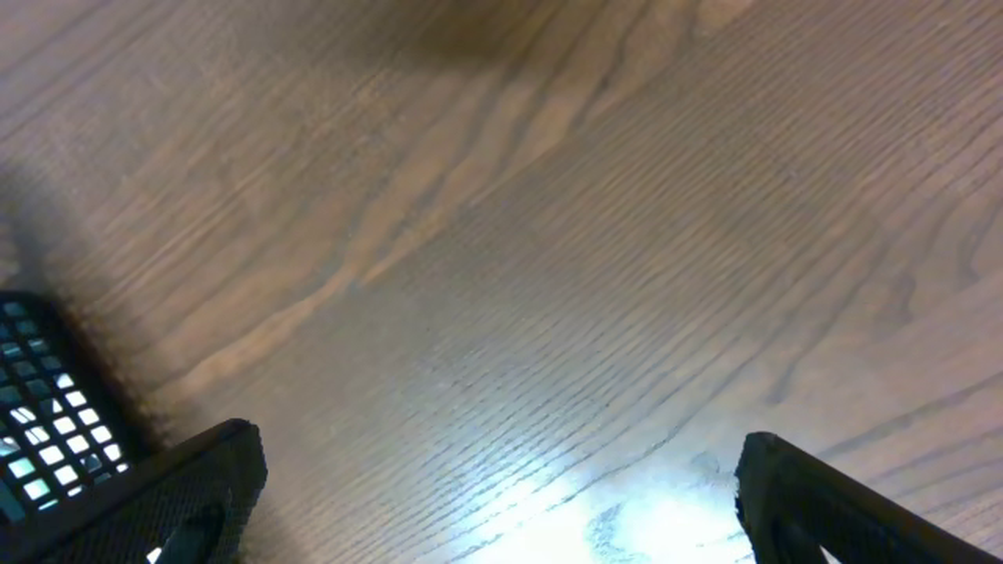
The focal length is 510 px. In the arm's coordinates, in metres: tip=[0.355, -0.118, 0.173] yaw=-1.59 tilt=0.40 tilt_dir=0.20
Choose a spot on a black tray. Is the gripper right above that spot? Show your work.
Black tray: at (38, 409)
Where the gripper would land: (529, 330)
Offset right in the image ~ -0.251 m
Offset up in the image ~ -0.041 m
Image right, in the arm's axes = (cos(yaw), sin(yaw)) = (cos(-1.59), sin(-1.59)) = (-0.019, -1.000)
Image up, in the arm's axes = (-sin(yaw), cos(yaw)) = (1.000, -0.019)
Move = offset right * image right + offset up * image up = -0.251 * (-0.019, -1.000) + (-0.041) * (1.000, -0.019) = (-0.036, 0.252) m
Target = tip + move = (0.355, -0.118) + (-0.036, 0.252) = (0.319, 0.134) m
Distance to move = sqrt((-0.036)**2 + 0.252**2) = 0.255 m
Lined up (within 0.02 m)? 0.255 >= 0.02, so no
